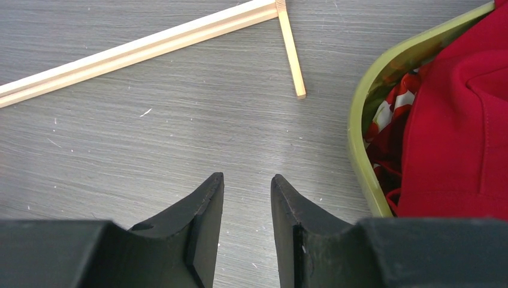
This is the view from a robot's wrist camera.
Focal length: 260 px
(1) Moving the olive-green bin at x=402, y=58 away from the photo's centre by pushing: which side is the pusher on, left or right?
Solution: left
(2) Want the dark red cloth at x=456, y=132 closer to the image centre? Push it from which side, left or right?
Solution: right
